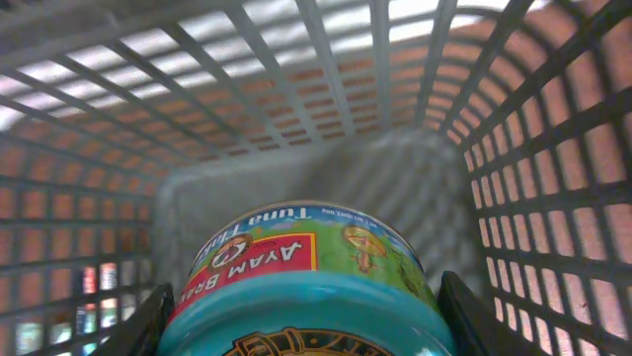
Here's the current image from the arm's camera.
At what distance from the camera does the teal tuna can at (315,272) appear? Round it. Tell me briefly.

3 inches or so.

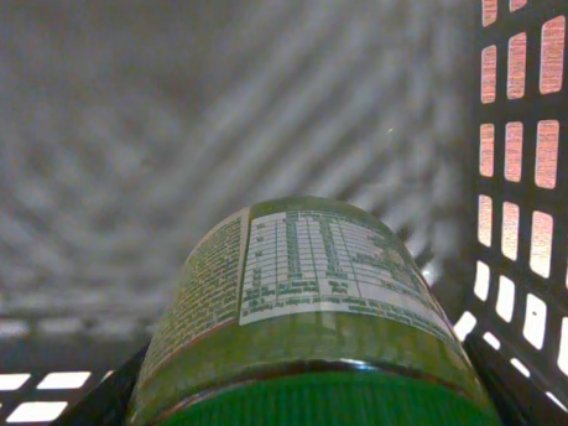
At what distance from the camera does the spot at pixel (499,37) appear? Round it. Tell me briefly.

7 inches or so.

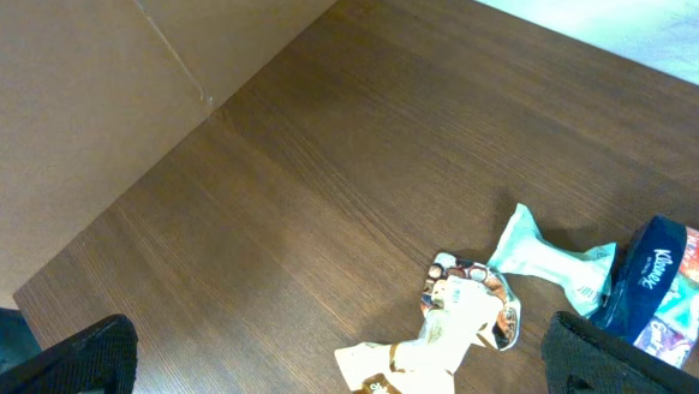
At what distance from the camera does the tissue pack at (679,286) appear? Round it. Tell me briefly.

13 inches or so.

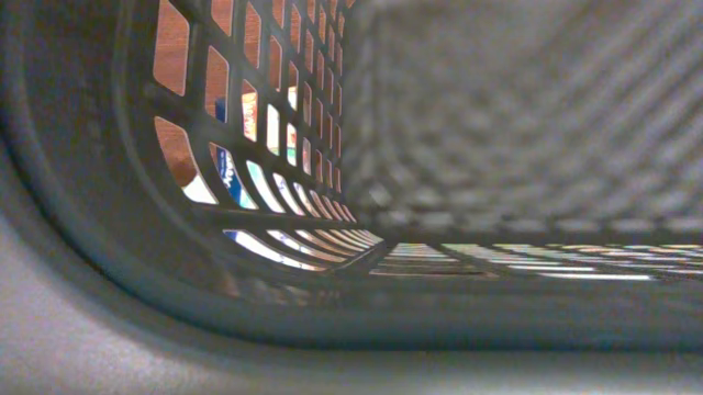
At what distance from the camera does the basket at (460,143) appear? Round it. Tell me briefly.

12 inches or so.

